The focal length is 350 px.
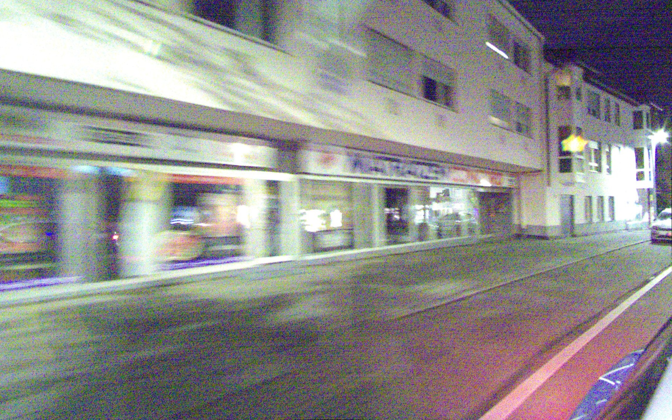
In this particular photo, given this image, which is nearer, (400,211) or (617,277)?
(617,277)

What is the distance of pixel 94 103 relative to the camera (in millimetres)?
5645

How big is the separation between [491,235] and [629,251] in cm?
623

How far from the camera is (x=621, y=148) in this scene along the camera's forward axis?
23.3 metres

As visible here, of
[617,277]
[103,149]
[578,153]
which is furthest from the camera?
[578,153]

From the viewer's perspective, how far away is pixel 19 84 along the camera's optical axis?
15.6ft

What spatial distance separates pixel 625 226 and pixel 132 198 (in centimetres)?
2857

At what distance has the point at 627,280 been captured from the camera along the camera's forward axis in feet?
24.3

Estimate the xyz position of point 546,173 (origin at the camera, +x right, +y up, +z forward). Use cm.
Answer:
(1052, 153, 1696)

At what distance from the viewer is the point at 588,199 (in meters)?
20.3

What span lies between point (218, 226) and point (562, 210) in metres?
17.6

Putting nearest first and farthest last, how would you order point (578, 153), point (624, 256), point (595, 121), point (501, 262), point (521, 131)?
point (501, 262) → point (624, 256) → point (521, 131) → point (578, 153) → point (595, 121)

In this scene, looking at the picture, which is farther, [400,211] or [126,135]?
[400,211]

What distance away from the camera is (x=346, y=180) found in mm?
10239

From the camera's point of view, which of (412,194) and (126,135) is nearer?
(126,135)

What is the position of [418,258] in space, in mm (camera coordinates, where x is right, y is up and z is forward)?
(2529, -1453, 10093)

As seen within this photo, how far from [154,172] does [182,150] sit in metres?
0.67

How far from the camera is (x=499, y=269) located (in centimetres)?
839

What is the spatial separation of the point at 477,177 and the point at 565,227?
7.12 metres

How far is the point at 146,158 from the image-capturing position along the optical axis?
257 inches

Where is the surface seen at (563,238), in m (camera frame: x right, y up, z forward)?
(11.13, -1.52, 16.68)

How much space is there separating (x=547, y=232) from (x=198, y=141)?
1672 centimetres

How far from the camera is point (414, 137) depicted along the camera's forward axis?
9.75 metres
